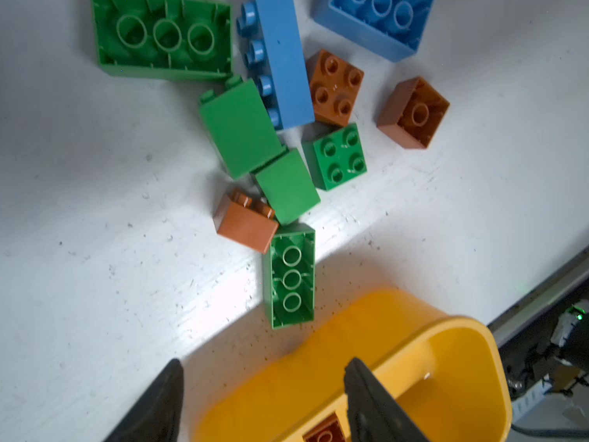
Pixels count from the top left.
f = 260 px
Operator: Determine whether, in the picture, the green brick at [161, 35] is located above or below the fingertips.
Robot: above
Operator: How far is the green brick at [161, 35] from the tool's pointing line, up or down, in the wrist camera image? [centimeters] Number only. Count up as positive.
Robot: 10.6
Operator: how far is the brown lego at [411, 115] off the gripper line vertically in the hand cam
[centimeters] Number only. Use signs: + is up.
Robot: 6.8
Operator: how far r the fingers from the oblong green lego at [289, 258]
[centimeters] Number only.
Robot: 9.0
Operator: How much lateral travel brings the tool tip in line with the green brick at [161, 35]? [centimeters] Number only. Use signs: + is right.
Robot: -4.9
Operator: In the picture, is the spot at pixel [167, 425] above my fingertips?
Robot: nope
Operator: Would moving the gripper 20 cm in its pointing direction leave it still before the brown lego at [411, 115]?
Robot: nope
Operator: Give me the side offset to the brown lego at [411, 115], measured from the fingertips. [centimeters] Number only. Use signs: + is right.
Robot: 9.9
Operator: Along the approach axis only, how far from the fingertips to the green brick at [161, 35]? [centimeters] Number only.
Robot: 9.6
